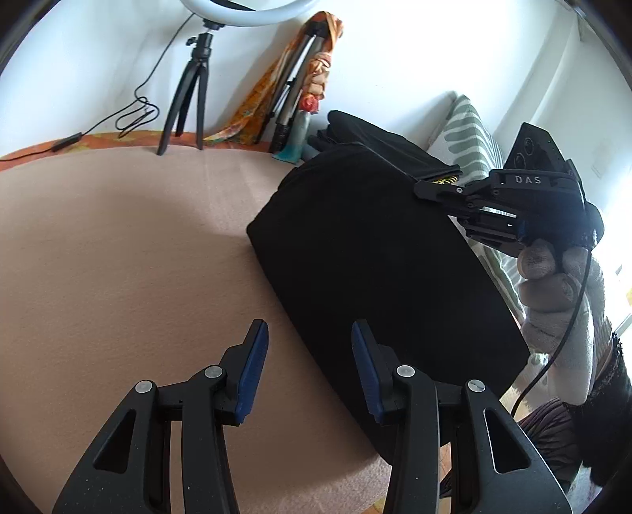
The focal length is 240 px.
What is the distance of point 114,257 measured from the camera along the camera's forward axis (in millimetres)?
170

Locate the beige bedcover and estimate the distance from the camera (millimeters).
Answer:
(119, 257), 172 millimeters

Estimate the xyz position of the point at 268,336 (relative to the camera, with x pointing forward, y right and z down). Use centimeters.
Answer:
(11.6, -2.2, 3.7)

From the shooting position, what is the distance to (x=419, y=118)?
63.9 cm

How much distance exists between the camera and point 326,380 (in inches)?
7.35

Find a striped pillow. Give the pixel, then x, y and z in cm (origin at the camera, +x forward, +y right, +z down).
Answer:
(470, 131), at (58.8, 52.4, -43.4)

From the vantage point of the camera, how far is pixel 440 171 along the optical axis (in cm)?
41.5

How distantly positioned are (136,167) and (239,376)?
1.130ft

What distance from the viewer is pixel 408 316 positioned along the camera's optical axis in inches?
6.30

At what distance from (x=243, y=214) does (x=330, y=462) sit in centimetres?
27.6

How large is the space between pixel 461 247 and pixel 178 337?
0.23 m

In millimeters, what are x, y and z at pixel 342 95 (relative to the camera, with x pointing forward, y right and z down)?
(492, 74, -410)

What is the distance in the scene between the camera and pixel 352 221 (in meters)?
0.19

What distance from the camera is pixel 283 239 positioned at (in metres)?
0.22

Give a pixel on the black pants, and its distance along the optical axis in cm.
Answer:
(375,269), 17.8 cm

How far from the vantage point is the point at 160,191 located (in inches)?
9.97

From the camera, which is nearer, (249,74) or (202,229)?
(202,229)

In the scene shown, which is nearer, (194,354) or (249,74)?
(194,354)

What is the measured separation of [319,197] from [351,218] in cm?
3.8

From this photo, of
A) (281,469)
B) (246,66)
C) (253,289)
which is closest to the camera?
(281,469)
